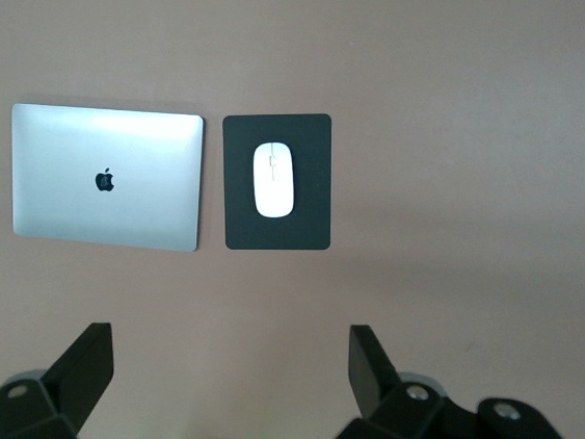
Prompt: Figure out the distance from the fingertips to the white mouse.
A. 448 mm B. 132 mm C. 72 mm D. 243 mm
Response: A

